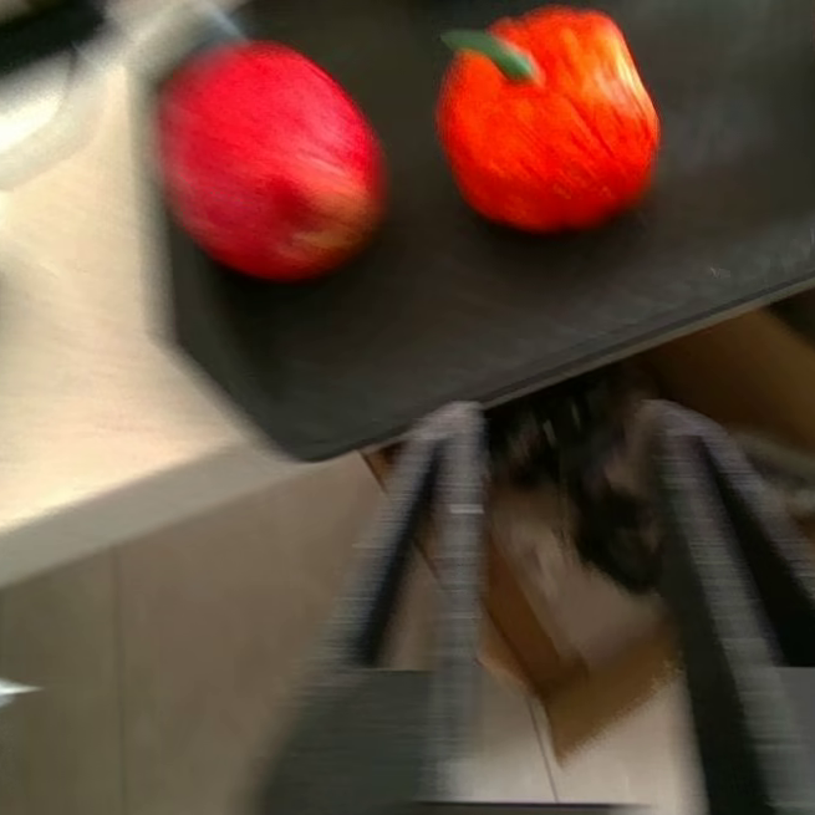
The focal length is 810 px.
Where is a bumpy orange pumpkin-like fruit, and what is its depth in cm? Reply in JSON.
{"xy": [544, 107], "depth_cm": 32.4}
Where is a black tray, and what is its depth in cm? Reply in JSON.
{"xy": [472, 312], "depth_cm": 35.1}
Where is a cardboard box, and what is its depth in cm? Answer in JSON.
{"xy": [782, 387], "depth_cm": 93.0}
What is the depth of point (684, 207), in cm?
35.7
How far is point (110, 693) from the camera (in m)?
1.220
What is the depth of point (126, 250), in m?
0.427
